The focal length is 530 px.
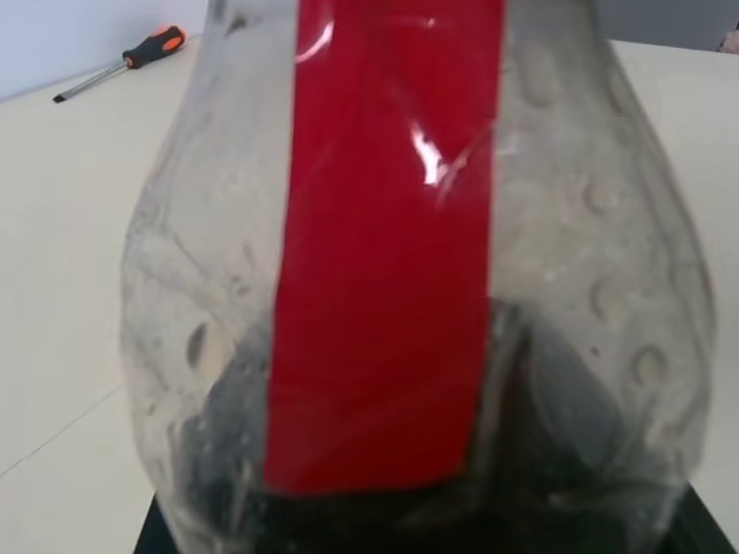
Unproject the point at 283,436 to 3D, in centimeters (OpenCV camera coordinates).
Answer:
(-1.3, 2.4, 7.9)

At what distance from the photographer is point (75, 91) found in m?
0.543

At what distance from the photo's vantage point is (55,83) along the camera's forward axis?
0.562 m

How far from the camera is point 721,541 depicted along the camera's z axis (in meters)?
0.066

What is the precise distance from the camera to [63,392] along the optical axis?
0.231 meters

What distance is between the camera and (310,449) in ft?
0.244

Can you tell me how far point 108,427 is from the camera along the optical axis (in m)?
0.216

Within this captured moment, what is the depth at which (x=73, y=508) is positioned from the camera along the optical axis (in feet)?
0.622

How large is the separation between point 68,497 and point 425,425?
0.581 ft

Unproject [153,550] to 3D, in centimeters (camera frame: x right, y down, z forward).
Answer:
(-2.6, 3.3, 6.1)

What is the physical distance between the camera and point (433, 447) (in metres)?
0.073

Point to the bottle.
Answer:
(414, 280)
